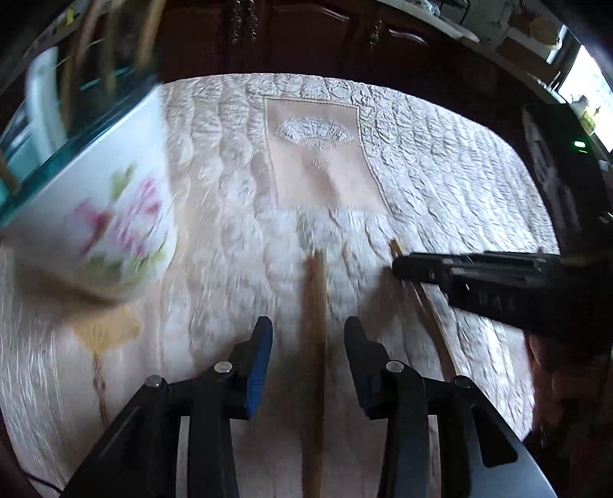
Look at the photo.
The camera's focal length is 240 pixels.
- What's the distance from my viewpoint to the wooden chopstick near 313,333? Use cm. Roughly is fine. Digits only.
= 14
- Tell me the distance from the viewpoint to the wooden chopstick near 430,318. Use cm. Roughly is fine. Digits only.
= 16
